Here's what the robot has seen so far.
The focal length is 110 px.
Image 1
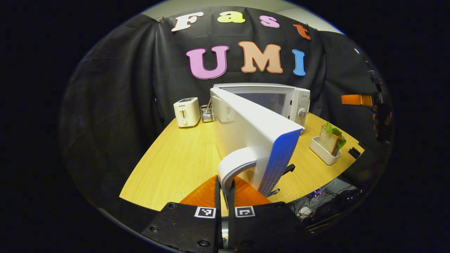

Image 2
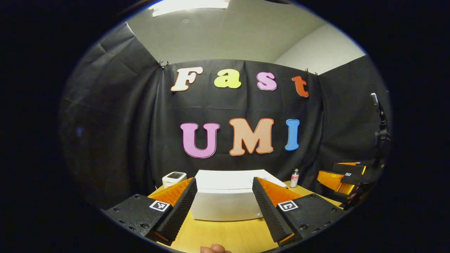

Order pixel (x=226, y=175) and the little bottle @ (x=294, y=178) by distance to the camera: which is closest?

Pixel (x=226, y=175), by the look of it.

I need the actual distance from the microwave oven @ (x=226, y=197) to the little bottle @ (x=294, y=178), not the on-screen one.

Straight line: 59.1 cm.

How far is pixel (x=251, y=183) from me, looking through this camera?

Maybe 40.6 cm.

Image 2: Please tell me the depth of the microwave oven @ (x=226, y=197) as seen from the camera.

About 34.3 cm from the camera.

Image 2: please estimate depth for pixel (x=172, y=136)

Pixel (x=172, y=136) sits about 80.3 cm away.

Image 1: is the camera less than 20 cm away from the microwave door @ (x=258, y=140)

Yes

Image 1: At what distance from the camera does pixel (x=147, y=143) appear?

Close to 65.6 cm.

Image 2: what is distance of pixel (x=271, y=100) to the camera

Depth: 84.3 cm.

